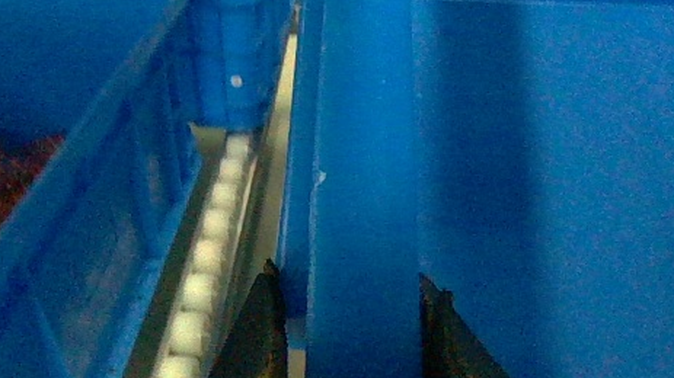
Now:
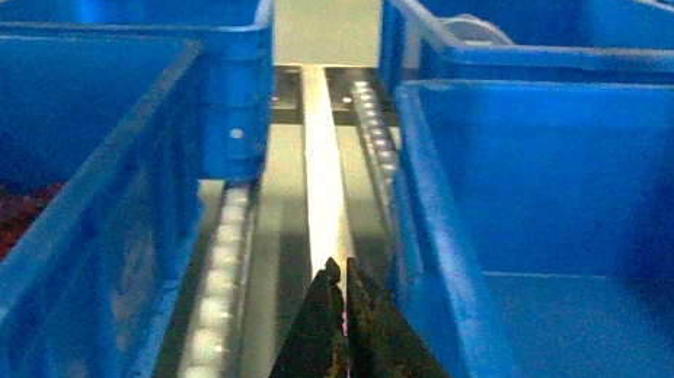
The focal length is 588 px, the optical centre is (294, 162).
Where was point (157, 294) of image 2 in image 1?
[138, 277]
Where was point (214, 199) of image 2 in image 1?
[214, 150]
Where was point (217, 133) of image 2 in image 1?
[215, 80]
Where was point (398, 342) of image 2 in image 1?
on the gripper
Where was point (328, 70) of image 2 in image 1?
out of view
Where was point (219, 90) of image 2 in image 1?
[215, 38]
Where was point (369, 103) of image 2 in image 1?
hidden
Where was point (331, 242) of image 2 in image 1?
hidden
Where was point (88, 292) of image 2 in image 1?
[21, 353]
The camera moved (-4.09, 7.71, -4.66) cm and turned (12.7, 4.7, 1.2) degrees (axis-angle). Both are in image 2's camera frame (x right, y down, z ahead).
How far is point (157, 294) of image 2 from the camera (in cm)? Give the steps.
Same point in image 1: (138, 277)
Lens distortion: small
Corrected for the turn = (138, 277) rotated by (-12.7, -4.7, -1.2) degrees = (75, 431)
Shift in y = 431 - 294 = 137 px
Pixels from centre = 431 - 162 = 269 px
Depth = (focal length * move down - pixels from centre * move ahead) / shift = (588 * 7.71 - 269 * (-4.66)) / 137 = (4533.48 - (-1253.54)) / 137 = 5787.02 / 137 = 42.2 cm
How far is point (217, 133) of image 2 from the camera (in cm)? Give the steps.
Same point in image 1: (215, 80)
Lens distortion: small
Corrected for the turn = (215, 80) rotated by (-12.7, -4.7, -1.2) degrees = (165, 213)
Shift in y = 213 - 133 = 80 px
Pixels from centre = 213 - 162 = 51 px
Depth = (focal length * move down - pixels from centre * move ahead) / shift = (588 * 7.71 - 51 * (-4.66)) / 80 = (4533.48 - (-237.66)) / 80 = 4771.14 / 80 = 59.6 cm
